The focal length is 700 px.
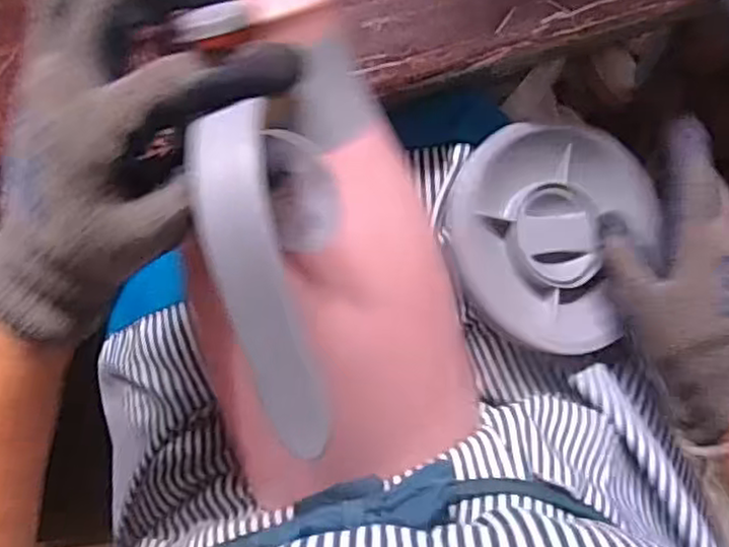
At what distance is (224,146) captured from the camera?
0.247 m

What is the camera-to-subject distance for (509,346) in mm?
431

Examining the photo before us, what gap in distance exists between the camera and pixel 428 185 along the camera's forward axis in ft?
1.403

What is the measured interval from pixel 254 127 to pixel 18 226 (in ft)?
0.345

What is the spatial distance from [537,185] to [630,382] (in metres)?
0.136

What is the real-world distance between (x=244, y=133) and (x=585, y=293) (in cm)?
24.8

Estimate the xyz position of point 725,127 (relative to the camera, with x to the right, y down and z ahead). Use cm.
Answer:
(39.6, -16.2, 75.5)

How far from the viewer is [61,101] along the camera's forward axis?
10.01 inches

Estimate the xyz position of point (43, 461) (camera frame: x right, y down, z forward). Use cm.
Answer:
(-14.6, 8.4, 33.2)

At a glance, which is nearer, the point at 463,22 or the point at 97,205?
the point at 97,205

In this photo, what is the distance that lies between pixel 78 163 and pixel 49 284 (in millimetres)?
56

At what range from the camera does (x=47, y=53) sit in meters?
0.262

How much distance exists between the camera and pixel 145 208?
26.8 centimetres

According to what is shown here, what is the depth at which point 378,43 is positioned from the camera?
0.379 metres

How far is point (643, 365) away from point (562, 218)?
0.360 feet

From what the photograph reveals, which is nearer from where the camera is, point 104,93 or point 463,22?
point 104,93

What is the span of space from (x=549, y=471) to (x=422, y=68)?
0.753 feet

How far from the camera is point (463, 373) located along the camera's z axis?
0.401 meters

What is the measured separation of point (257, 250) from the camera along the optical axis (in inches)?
9.73

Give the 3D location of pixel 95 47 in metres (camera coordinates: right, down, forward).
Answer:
(-0.100, -0.085, 0.256)
